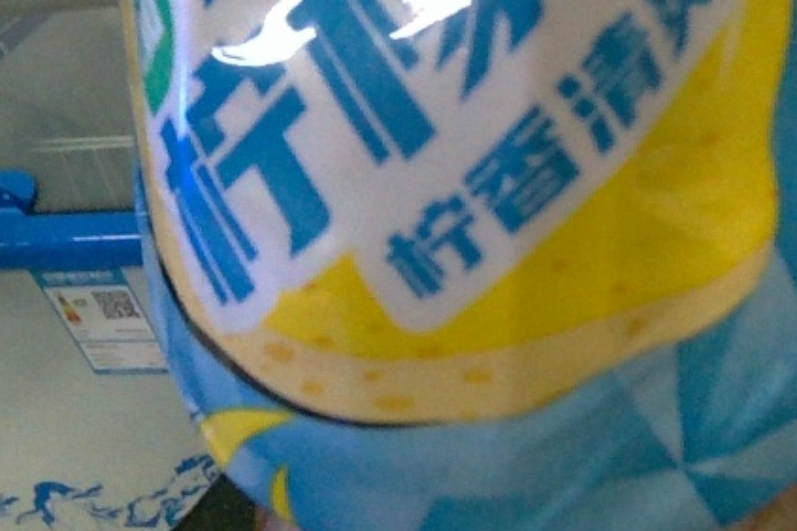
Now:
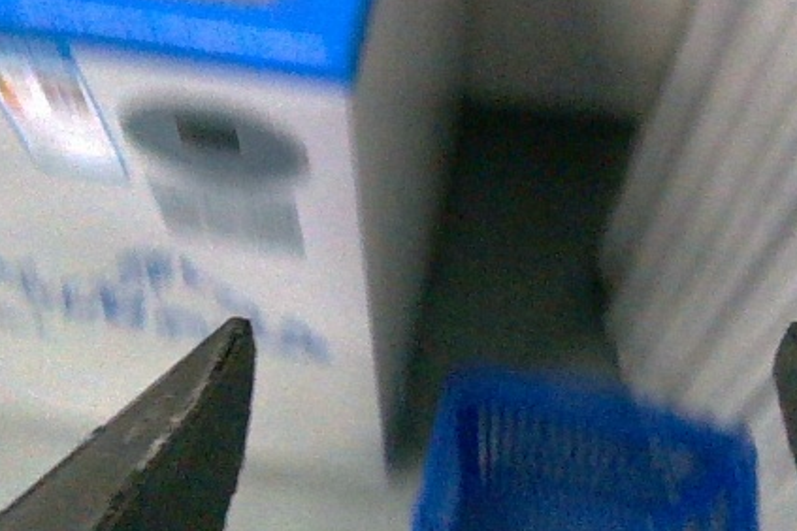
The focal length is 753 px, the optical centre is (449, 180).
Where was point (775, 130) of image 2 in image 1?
hidden
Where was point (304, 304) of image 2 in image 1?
hidden
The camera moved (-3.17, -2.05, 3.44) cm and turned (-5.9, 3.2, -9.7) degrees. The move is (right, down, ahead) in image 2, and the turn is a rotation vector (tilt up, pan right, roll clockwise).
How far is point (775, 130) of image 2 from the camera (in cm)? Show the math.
Same point in image 1: hidden, so can't triangulate
Estimated depth ≈ 61.9 cm
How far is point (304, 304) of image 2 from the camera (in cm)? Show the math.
Same point in image 1: hidden, so can't triangulate
Estimated depth ≈ 52.8 cm
